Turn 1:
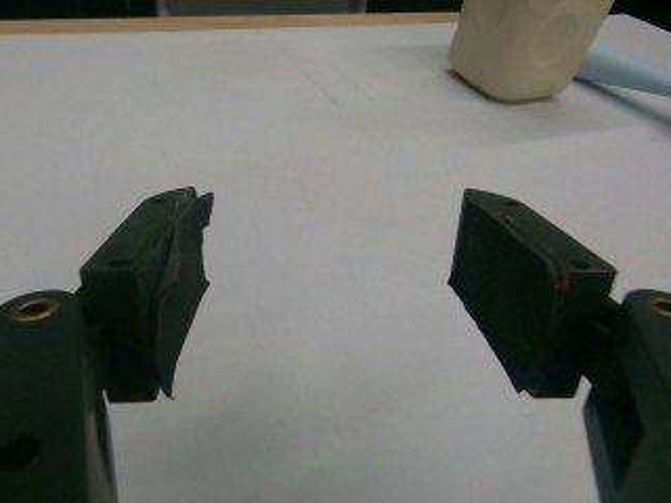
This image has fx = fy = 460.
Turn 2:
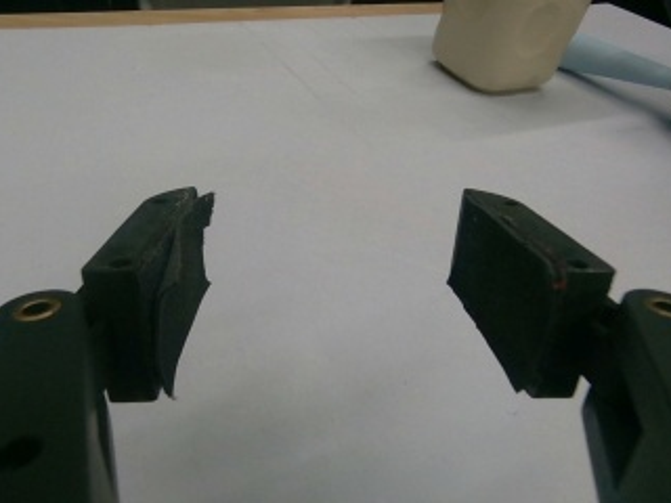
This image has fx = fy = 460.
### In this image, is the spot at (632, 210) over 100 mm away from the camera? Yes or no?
yes

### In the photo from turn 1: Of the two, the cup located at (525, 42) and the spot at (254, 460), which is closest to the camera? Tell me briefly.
The spot at (254, 460) is nearer the lens.

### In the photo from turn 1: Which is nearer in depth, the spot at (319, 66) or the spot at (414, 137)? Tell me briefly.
Pretty sure it's the spot at (414, 137).

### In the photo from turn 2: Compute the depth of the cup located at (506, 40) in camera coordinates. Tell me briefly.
The camera is 322 mm from the cup located at (506, 40).

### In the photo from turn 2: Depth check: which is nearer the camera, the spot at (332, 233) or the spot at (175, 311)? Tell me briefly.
The spot at (175, 311) is closer.

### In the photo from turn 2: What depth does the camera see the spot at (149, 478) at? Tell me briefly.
About 122 mm from the camera.

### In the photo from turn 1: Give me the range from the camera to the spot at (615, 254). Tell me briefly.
Depth: 241 mm.

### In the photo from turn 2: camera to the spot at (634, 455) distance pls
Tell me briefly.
About 63 mm from the camera.

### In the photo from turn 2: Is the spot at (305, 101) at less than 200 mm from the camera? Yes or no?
no

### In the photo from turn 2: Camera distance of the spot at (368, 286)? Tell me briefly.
About 191 mm.

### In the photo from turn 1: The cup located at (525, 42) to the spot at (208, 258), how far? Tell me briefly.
Somewhere around 274 mm.

